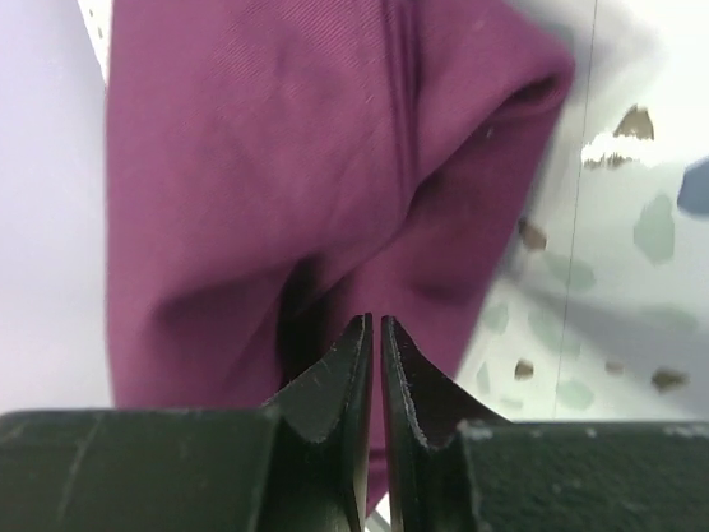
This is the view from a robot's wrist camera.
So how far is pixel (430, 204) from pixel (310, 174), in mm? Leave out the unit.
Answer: 40
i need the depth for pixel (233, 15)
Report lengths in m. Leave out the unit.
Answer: 0.114
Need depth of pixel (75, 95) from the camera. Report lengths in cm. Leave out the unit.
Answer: 58.0
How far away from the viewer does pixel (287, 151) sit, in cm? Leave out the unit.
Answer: 12.1
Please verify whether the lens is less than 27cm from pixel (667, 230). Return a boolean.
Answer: true
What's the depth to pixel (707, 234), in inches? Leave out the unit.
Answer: 4.1
